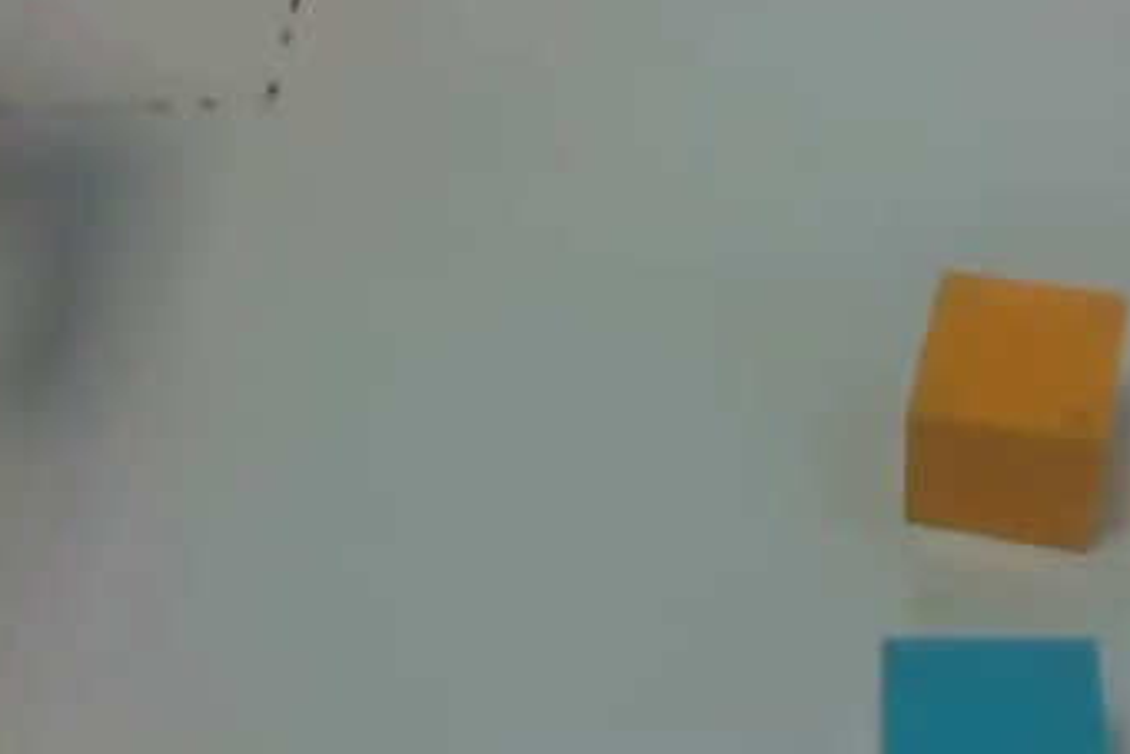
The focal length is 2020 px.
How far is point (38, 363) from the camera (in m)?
0.49
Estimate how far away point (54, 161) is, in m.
0.53
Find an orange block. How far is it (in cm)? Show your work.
Pixel: (1015, 403)
Endpoints: (994, 538), (1027, 281)
Apparent size = √((1027 - 994)² + (538 - 281)²) = 259 px
Physical size ≈ 5.6 cm
Distance = focal length · physical size / apparent size = 2020 · 5.6 / 259 = 43.7 cm
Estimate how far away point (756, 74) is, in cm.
53.7
